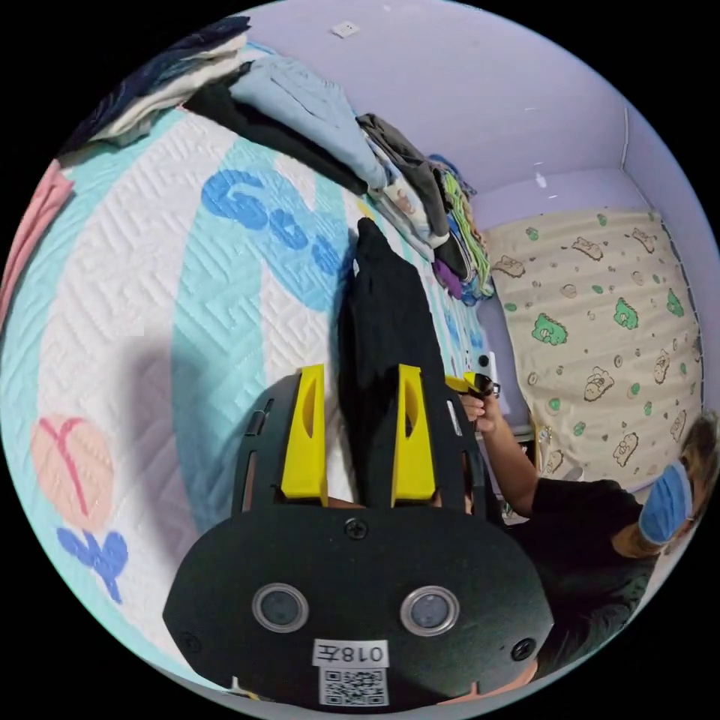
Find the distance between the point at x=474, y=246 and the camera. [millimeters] 1335 millimeters
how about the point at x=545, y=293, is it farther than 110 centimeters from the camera Yes
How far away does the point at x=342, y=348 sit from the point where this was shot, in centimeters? 29.7 centimeters
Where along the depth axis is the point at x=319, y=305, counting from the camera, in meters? 0.284 meters
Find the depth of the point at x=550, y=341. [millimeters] 1423 millimeters
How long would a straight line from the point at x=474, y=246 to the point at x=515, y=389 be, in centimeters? 137.5 centimeters
